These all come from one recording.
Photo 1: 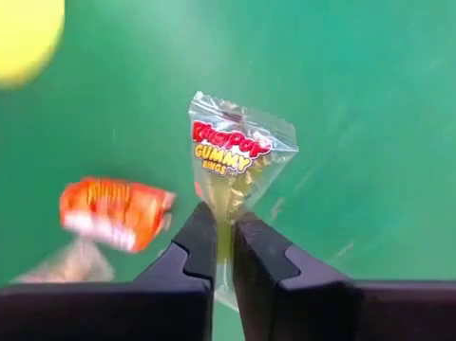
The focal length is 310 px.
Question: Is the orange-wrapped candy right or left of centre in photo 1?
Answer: left

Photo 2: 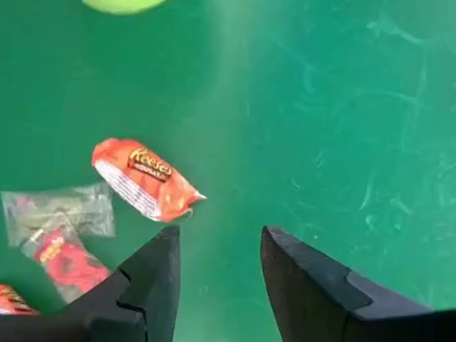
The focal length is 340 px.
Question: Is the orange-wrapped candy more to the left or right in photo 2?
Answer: left

